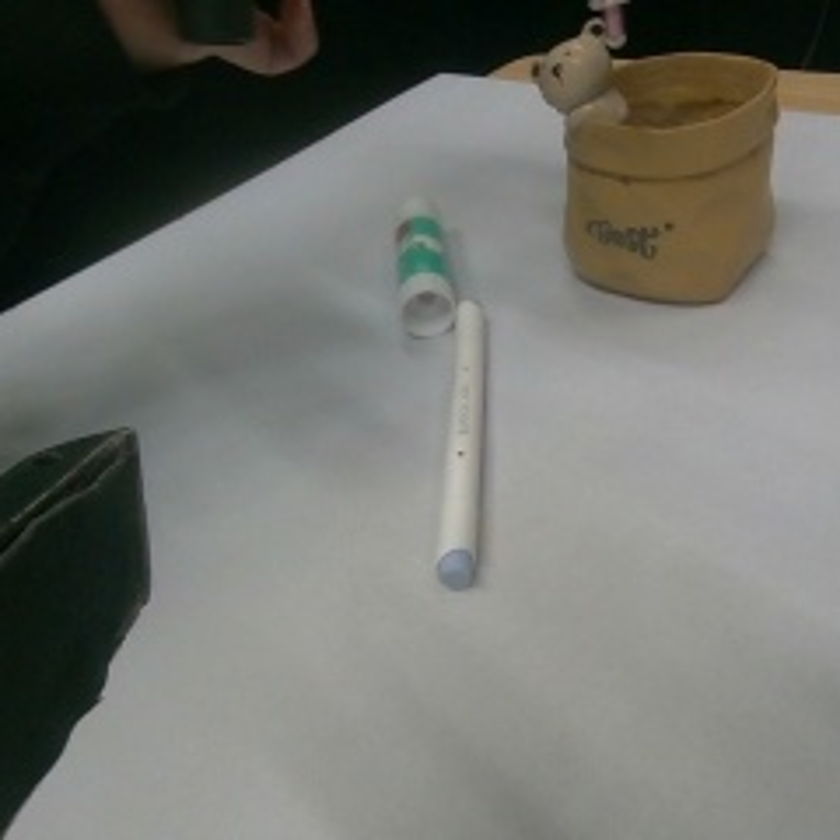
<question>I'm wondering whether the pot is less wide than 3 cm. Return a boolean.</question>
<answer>False</answer>
